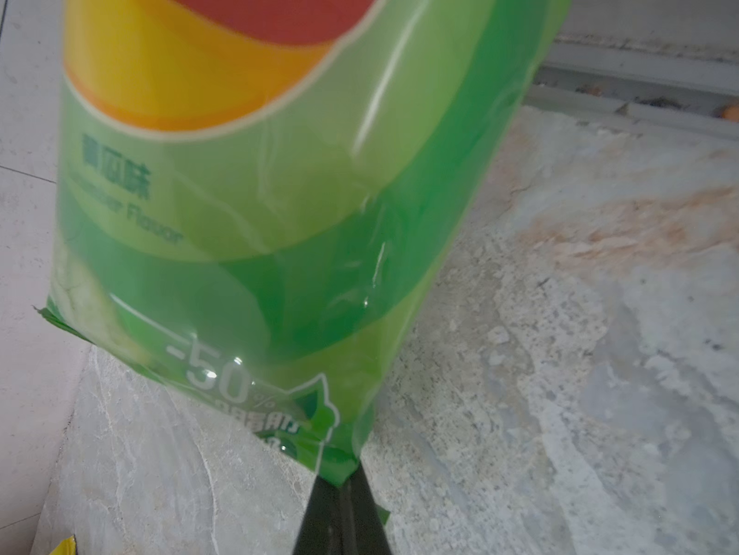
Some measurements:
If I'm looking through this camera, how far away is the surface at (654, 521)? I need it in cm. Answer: About 9.1 cm
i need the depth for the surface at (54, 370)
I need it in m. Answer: About 0.223 m
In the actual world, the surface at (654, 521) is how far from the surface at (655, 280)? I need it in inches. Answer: About 2.4 in
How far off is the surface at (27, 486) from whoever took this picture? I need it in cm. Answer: About 23.8 cm
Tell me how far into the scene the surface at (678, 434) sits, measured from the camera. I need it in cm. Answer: About 9.1 cm
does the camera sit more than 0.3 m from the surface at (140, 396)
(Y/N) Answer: N
